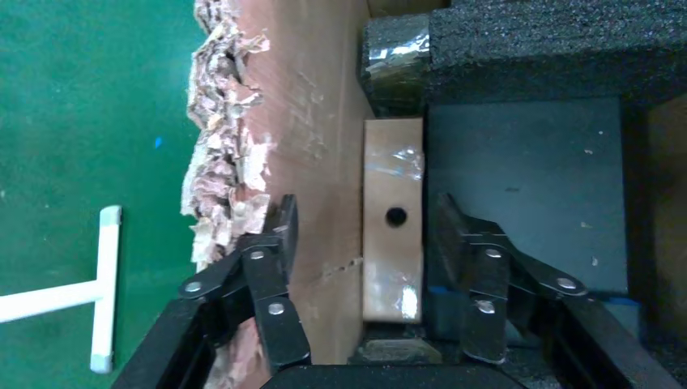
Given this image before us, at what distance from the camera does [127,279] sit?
1.276ft

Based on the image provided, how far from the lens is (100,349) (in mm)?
394

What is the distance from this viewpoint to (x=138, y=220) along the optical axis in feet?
1.26

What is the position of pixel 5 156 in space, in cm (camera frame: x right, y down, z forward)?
(-40.4, -5.0, 41.7)

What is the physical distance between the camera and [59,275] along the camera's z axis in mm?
409

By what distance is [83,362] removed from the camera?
400 millimetres

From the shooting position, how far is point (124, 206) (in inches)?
15.19

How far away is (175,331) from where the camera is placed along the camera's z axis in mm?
88

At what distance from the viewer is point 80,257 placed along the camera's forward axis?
40.3 cm

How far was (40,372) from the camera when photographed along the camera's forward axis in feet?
1.36
